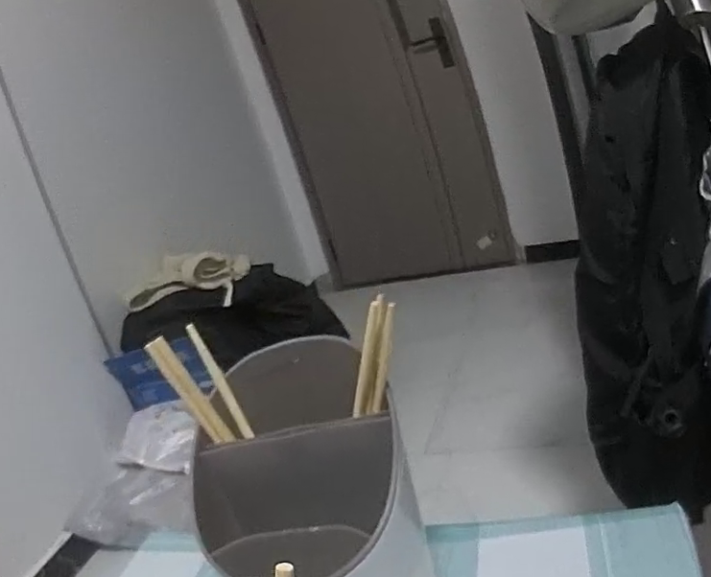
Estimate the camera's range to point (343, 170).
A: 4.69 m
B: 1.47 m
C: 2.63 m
C
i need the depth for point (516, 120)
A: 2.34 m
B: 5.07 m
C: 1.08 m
A
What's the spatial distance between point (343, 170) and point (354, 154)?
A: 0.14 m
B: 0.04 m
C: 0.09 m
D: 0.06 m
C
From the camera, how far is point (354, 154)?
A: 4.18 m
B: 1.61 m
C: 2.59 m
C
